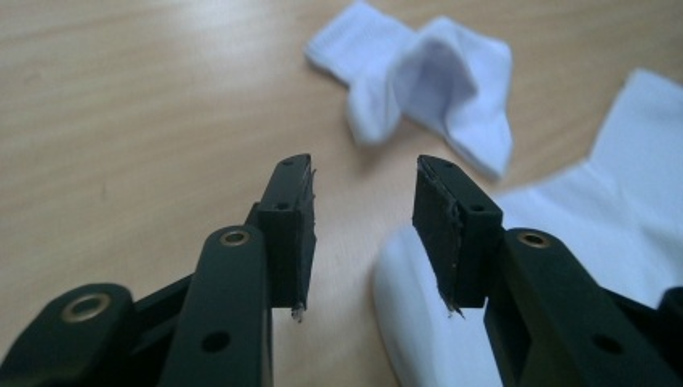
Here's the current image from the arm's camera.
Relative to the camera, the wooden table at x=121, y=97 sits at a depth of 7.4 inches.
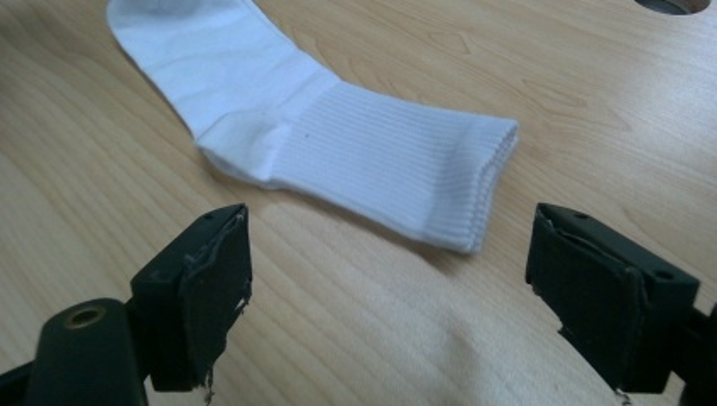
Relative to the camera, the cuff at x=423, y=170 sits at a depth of 6.9 inches.
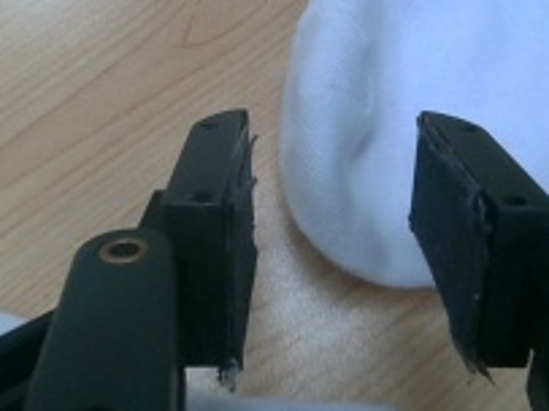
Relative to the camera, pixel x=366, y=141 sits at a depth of 4.9 inches.
